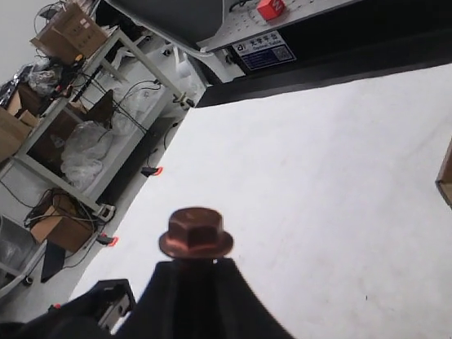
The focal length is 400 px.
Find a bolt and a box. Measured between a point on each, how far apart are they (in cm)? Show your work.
Bolt: at (195, 240), depth ≈ 9.7 cm
Box: at (72, 34), depth ≈ 178.2 cm
Offset in the image plane ≈ 83.8 cm
Depth offset = 178.2 - 9.7 = 168.5 cm
Straight-line distance = sqrt(offset in the image plane^2 + depth offset^2) = sqrt(83.8^2 + 168.5^2) = 188.2 cm
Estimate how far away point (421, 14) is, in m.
0.52
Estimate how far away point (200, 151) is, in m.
0.68
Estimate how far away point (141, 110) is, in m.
2.06
